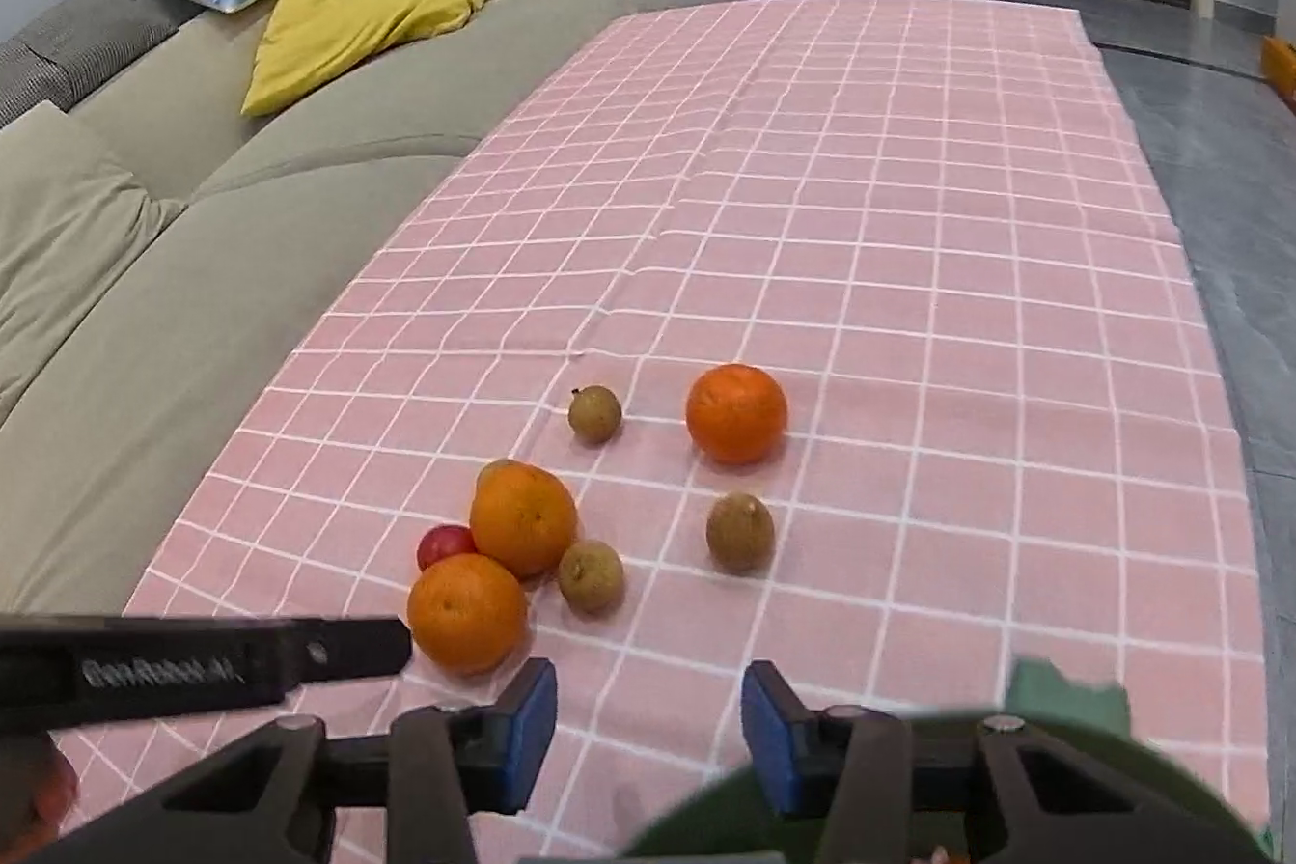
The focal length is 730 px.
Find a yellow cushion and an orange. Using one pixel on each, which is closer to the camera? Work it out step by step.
Yellow cushion: at (335, 18), depth ≈ 99.4 cm
Orange: at (464, 602), depth ≈ 26.4 cm
Depths: 26.4 < 99.4
Answer: orange
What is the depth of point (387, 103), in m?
0.816
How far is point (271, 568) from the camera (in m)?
0.353
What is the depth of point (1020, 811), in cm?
6.4
